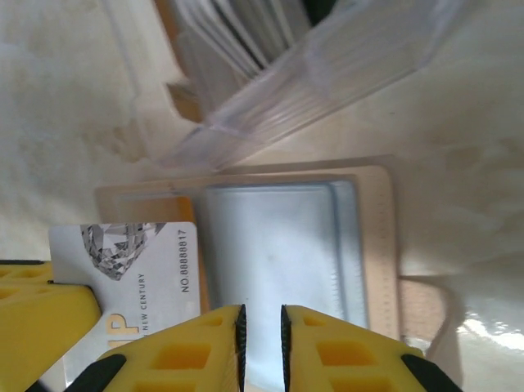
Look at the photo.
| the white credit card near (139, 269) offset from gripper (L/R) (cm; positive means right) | -4.7 |
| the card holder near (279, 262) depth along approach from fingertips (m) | 0.047 |
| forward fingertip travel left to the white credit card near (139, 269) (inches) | 1.2 |
